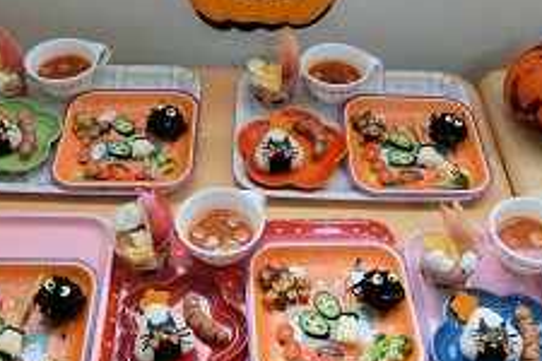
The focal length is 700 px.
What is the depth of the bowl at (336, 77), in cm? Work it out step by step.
Endpoints: (299, 67), (382, 67)
Physical size ≈ 12.4 cm
Size in pixels = 382 − 299 = 83 px
Distance = focal length × physical size ÷ size in pixels = 700 × 12.4 ÷ 83 = 104.6 cm
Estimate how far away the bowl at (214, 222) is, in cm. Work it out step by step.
Endpoints: (174, 225), (264, 225)
Physical size ≈ 11.5 cm
Size in pixels = 264 − 174 = 90 px
Distance = focal length × physical size ÷ size in pixels = 700 × 11.5 ÷ 90 = 89.4 cm
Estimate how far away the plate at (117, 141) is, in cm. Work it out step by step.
Endpoints: (56, 144), (197, 144)
Physical size ≈ 20.5 cm
Size in pixels = 197 − 56 = 141 px
Distance = focal length × physical size ÷ size in pixels = 700 × 20.5 ÷ 141 = 101.8 cm
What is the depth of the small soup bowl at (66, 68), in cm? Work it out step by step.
Endpoints: (23, 60), (110, 60)
Physical size ≈ 12.9 cm
Size in pixels = 110 − 23 = 87 px
Distance = focal length × physical size ÷ size in pixels = 700 × 12.9 ÷ 87 = 103.8 cm
